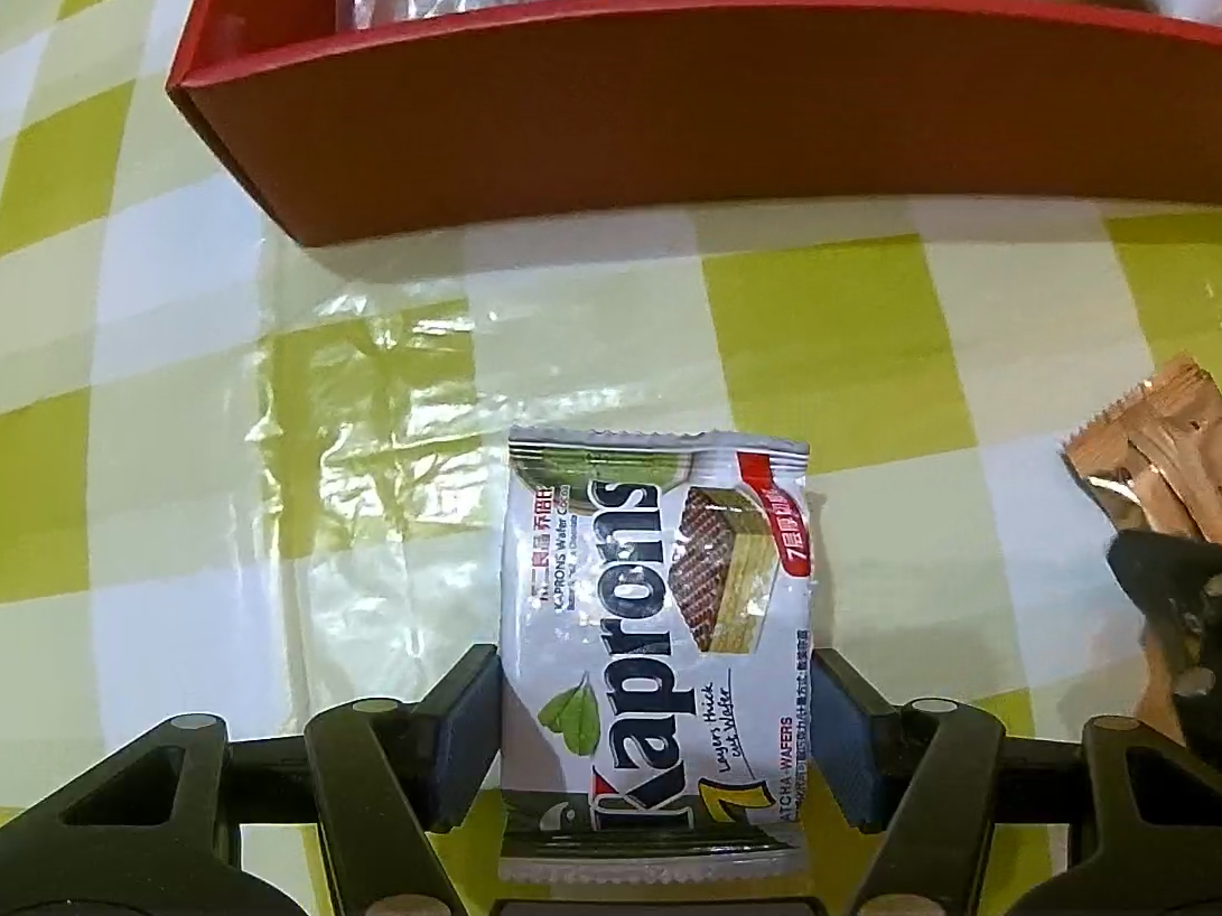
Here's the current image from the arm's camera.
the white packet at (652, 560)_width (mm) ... 55
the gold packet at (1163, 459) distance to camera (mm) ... 169
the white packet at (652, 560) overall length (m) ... 0.082
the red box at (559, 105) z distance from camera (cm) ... 15.5
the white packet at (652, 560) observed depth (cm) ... 14.8
